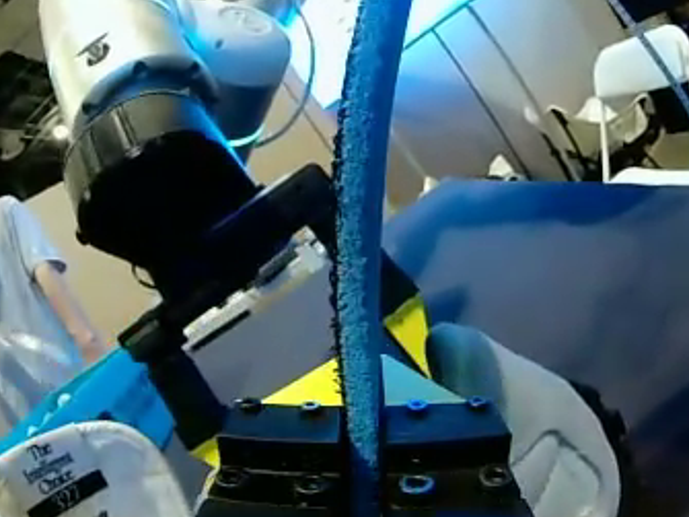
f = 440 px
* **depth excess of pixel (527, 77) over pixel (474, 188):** 1226 mm.
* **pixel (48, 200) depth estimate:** 2233 mm.
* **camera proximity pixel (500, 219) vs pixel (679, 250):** Pixel (679, 250).
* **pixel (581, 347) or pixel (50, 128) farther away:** Pixel (50, 128).
